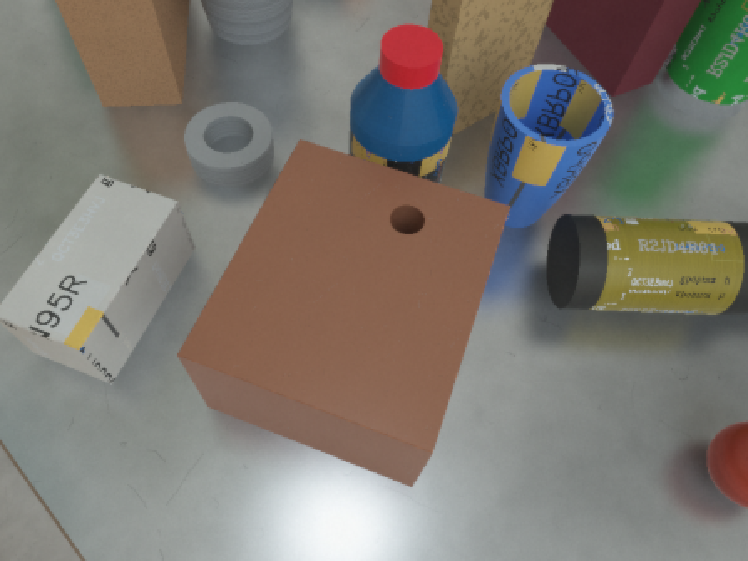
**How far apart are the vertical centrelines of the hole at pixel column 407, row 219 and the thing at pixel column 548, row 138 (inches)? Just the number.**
4.1

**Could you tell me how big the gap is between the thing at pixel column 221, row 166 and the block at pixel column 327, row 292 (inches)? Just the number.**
1.8

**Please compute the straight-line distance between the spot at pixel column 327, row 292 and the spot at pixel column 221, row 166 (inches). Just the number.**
5.8

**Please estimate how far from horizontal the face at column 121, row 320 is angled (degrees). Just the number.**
90

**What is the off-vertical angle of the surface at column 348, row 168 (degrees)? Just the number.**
90

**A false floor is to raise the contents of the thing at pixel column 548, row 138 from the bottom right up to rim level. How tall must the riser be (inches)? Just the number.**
3.3

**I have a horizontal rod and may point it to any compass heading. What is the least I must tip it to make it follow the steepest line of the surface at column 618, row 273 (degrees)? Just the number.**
43

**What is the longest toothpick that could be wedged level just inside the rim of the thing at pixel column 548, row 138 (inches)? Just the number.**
2.0

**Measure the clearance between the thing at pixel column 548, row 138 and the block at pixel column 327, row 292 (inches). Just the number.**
1.3

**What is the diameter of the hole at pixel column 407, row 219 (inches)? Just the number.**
0.7

